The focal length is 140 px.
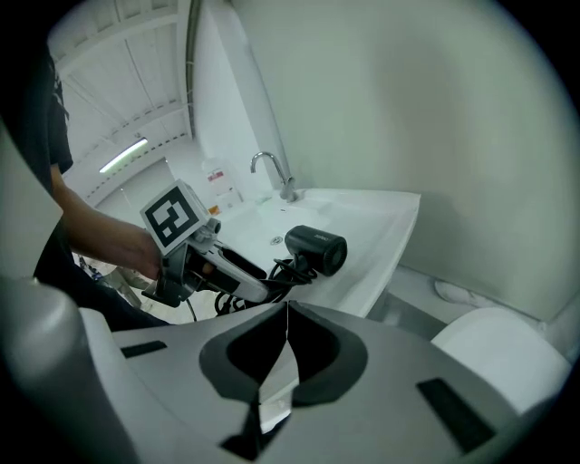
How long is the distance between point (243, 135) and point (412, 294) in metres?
1.227

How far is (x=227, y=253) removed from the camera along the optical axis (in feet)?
0.694

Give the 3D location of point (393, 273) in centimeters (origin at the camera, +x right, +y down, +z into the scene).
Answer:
(45.0, 18.0, 50.3)

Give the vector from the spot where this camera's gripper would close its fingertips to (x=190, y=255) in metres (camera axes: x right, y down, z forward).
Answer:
(-0.109, -0.026, 0.031)

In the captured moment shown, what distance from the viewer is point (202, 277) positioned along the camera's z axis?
145 millimetres

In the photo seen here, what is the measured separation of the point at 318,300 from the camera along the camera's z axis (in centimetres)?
19.8

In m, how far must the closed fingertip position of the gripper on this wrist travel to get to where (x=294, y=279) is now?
0.093

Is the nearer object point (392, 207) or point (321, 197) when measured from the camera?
point (392, 207)

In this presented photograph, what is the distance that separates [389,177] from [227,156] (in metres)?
1.462

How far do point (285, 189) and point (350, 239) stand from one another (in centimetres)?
34.9

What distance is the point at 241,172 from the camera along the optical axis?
44.91 inches

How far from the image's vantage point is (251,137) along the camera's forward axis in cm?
70.3

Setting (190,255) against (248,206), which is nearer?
(190,255)

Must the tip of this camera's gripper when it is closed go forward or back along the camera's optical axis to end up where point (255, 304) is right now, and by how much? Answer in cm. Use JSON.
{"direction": "forward", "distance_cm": 6.1}

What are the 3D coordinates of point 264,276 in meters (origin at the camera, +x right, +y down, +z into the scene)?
(-0.045, 0.077, 0.225)

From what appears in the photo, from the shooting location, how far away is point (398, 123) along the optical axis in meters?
0.285

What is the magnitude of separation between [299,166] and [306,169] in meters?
0.060

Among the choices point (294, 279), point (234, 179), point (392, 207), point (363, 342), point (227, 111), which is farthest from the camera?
point (234, 179)

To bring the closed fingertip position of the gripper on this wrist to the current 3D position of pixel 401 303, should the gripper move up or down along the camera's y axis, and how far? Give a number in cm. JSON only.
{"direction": "down", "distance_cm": 22.2}

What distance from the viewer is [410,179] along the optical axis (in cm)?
34.5

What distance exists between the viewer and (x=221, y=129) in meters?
1.020

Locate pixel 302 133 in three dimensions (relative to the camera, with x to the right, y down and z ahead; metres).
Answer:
(0.058, -0.490, 0.597)

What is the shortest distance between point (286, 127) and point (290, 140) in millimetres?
78

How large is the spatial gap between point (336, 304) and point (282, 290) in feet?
0.261

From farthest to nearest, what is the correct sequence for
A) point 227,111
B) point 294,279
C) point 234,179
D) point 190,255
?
point 234,179 > point 227,111 > point 294,279 > point 190,255

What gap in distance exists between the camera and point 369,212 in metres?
0.374
